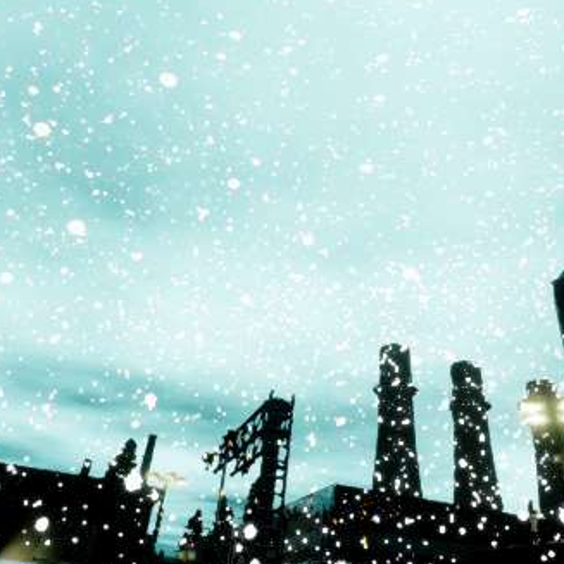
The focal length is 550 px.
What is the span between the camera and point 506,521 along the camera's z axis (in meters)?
42.9

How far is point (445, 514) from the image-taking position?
137 ft

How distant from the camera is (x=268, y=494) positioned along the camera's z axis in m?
18.4

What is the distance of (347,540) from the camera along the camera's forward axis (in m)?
39.2

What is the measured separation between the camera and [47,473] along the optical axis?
44670 mm

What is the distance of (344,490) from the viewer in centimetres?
4027
